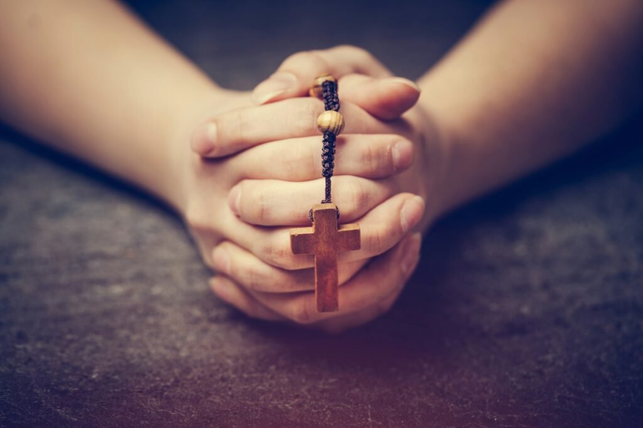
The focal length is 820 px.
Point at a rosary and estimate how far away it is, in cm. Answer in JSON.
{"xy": [326, 211], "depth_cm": 33.0}
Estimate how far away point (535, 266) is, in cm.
40.5
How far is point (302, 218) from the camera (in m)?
0.342
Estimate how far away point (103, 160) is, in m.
0.443
